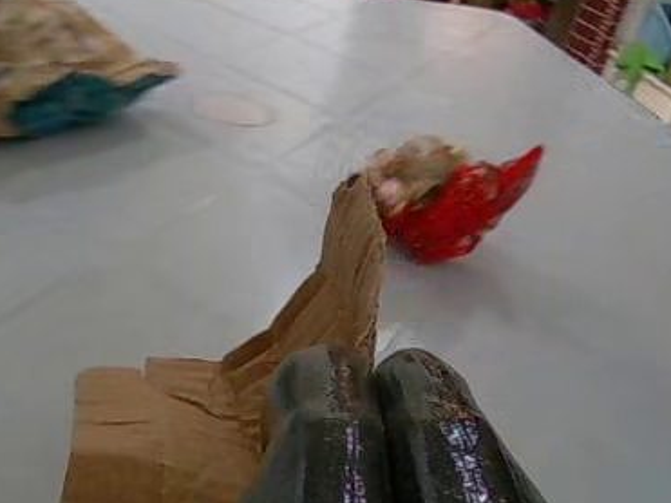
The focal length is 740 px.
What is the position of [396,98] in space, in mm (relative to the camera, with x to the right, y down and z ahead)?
(44, -109, 541)

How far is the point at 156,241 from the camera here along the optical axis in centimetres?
30.6

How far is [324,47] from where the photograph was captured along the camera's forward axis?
2.022 feet

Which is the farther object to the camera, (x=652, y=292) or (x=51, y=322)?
(x=652, y=292)

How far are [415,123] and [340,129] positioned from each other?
0.064 m

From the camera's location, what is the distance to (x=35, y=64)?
37.5 cm

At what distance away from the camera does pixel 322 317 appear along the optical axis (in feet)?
0.455

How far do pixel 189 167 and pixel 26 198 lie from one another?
85 millimetres

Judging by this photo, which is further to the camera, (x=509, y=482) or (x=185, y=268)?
(x=185, y=268)

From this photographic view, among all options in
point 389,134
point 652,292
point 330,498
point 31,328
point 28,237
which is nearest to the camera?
point 330,498

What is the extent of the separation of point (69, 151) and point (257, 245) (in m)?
0.116

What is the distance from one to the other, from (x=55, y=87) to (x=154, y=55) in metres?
0.168

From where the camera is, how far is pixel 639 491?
0.233 meters

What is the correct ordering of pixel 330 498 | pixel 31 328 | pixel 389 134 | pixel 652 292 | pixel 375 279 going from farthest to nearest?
pixel 389 134 > pixel 652 292 > pixel 31 328 > pixel 375 279 > pixel 330 498

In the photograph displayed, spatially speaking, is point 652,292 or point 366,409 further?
point 652,292

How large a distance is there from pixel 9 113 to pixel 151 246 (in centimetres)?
10.3

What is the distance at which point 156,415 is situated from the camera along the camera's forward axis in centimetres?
15.0

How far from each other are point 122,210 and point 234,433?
0.198 meters

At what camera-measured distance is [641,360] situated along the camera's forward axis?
0.303 m

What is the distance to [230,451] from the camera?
0.140 metres

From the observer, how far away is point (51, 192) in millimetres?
324

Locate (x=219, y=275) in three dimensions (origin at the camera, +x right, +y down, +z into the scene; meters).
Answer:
(-0.047, 0.010, 0.293)

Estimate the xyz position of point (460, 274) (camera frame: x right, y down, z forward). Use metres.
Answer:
(0.057, 0.011, 0.335)
